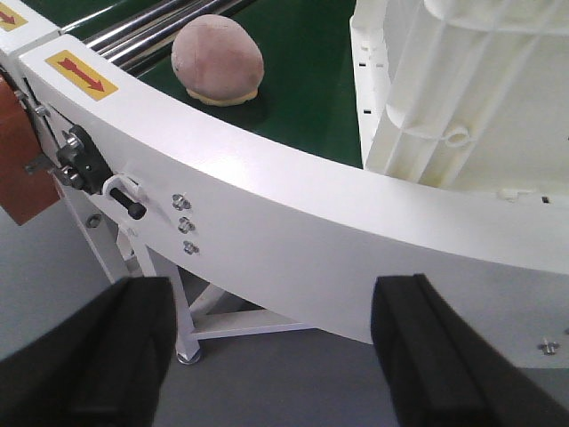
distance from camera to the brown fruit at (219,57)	41 cm
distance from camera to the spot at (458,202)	34 cm
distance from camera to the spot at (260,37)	54 cm
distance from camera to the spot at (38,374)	7 cm
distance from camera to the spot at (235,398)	102 cm
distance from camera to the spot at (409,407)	8 cm
